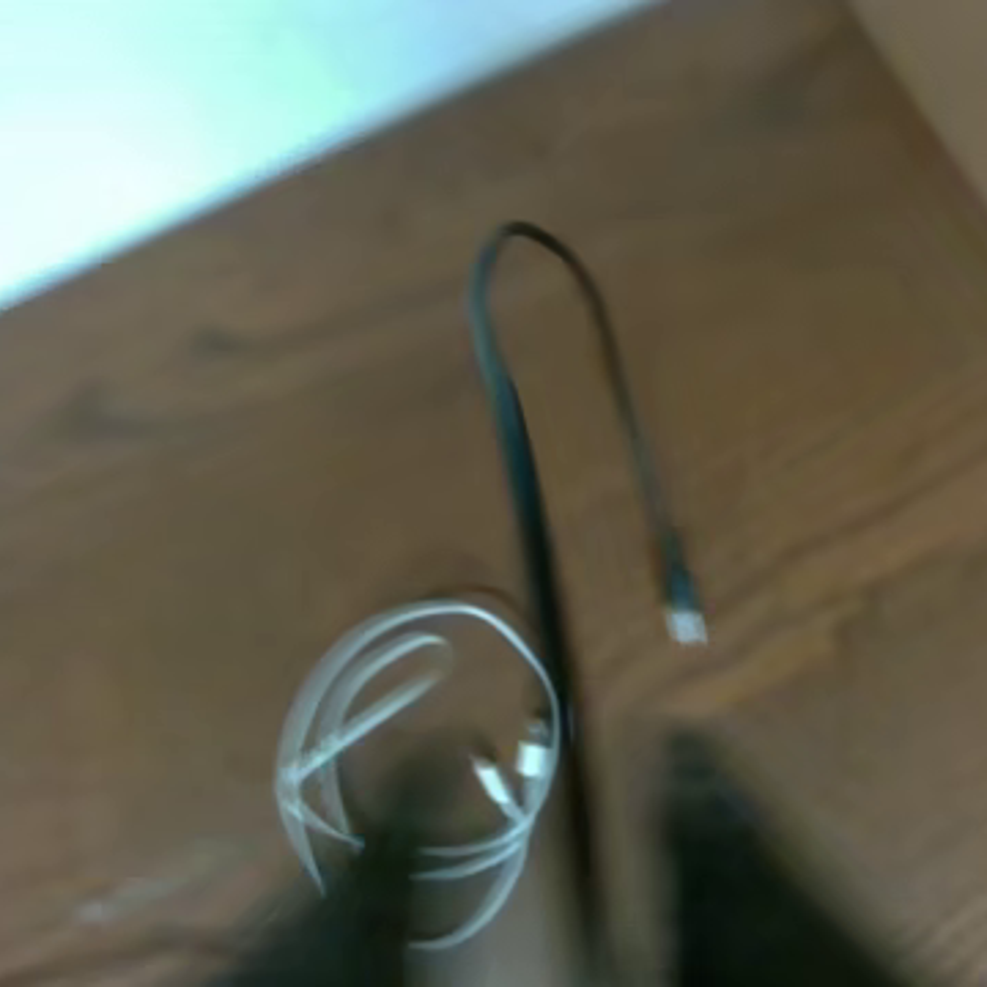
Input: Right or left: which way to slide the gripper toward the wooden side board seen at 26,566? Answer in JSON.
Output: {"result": "left"}
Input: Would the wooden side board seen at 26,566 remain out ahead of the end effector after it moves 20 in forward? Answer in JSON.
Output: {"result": false}
